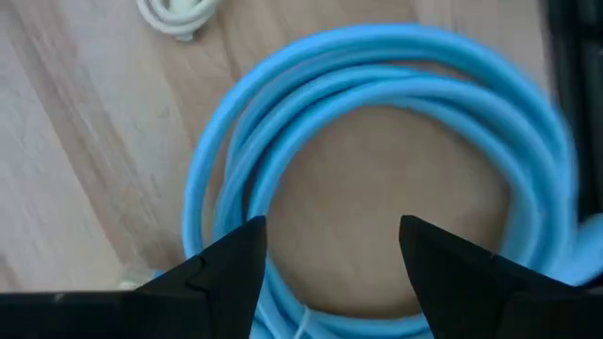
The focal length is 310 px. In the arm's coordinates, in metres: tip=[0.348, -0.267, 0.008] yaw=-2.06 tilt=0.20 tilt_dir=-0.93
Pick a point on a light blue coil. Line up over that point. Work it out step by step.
Light blue coil: pixel (332, 74)
Spot straight below the gripper: (329, 220)
Error right in the image ~ -0.001 m
Error up in the image ~ 0.053 m
Image right, in the arm's axes = (cos(yaw), sin(yaw)) = (cos(-2.06), sin(-2.06)) = (-0.470, -0.883)
Image up, in the arm's axes = (-sin(yaw), cos(yaw)) = (0.883, -0.470)
Move = error right * image right + error up * image up = -0.001 * (-0.470, -0.883) + 0.053 * (0.883, -0.470) = (0.047, -0.024) m
New position = tip + move = (0.348, -0.267) + (0.047, -0.024) = (0.395, -0.291) m
Length of the move = sqrt(0.047**2 + (-0.024)**2) = 0.053 m
Lined up before moving (within 0.02 m)? 0.053 >= 0.02, so no
